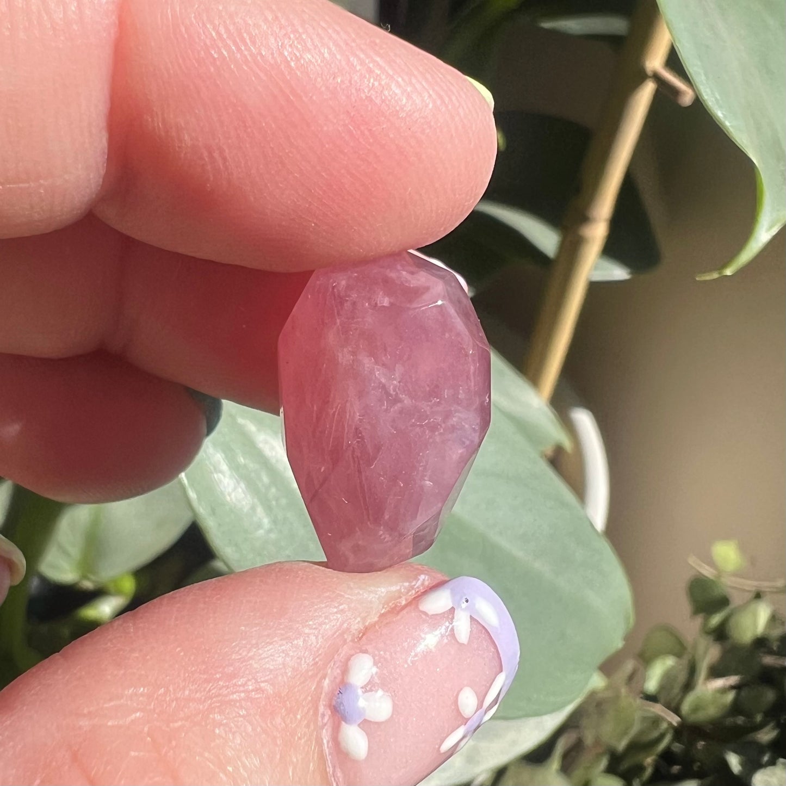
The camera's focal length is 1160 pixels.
- the faceted gemstone width, estimated (inches): 0.6
- the large oval leaf at 471,540 real width (inches): 2.0
- object length the faceted gemstone (inches): 1.0
- the faceted gemstone vs the large oval leaf at 471,540 farther: large oval leaf
